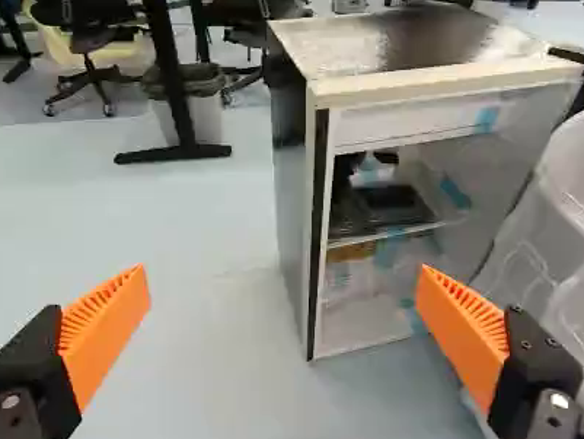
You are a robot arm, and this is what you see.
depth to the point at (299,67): 53.1 centimeters
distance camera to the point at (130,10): 185.0 centimeters
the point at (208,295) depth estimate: 115.5 centimeters
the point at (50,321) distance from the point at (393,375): 99.8 centimeters
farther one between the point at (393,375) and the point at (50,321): The point at (393,375)
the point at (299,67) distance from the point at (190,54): 278.3 centimeters
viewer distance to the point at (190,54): 288.8 centimeters
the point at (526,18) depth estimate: 354.7 centimeters
